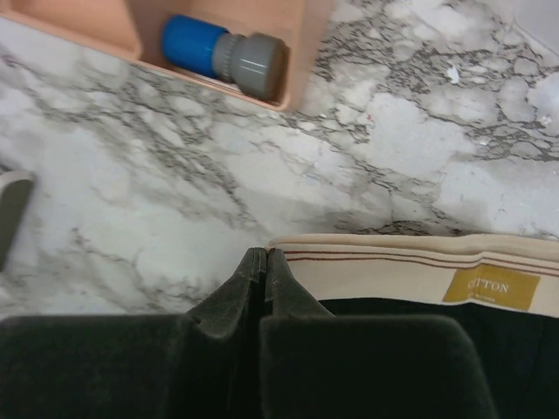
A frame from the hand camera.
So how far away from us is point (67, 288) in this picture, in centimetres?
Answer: 27.6 centimetres
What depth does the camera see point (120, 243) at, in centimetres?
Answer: 25.5 centimetres
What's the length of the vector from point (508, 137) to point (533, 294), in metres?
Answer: 0.094 metres
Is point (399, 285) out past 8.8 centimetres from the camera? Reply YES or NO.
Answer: YES
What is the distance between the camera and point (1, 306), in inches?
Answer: 11.7 inches
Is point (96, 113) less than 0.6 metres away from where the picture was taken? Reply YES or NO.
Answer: YES
